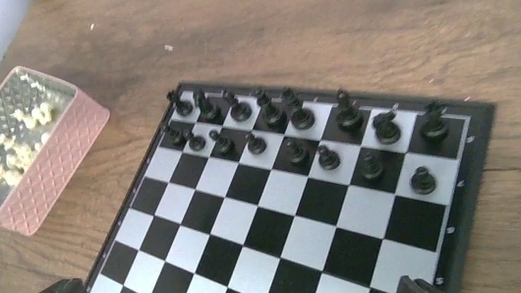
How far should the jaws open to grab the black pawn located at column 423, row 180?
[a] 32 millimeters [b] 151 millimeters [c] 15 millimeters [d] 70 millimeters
[c]
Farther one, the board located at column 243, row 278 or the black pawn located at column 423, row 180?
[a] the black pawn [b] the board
[b]
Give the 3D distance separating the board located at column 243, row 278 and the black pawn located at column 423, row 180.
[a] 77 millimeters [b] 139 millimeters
[b]
